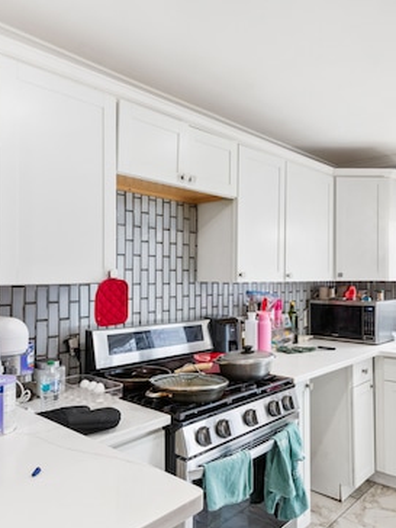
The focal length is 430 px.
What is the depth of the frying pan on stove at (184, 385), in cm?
169.8
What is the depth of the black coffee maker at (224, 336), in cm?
262.5
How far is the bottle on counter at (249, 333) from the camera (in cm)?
263.5
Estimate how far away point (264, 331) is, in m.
2.619
